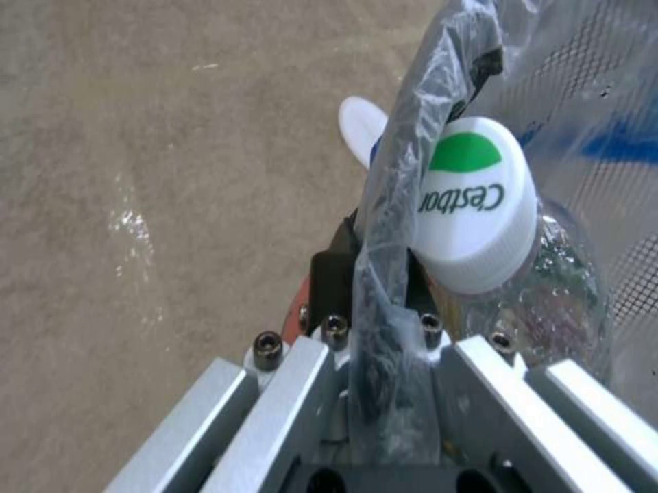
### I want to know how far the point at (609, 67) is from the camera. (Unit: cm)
15.1

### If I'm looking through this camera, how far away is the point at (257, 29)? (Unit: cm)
63.7

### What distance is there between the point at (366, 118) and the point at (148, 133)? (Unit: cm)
35.7

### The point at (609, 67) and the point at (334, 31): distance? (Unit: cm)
63.0

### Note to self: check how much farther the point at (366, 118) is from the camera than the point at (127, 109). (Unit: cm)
12.1

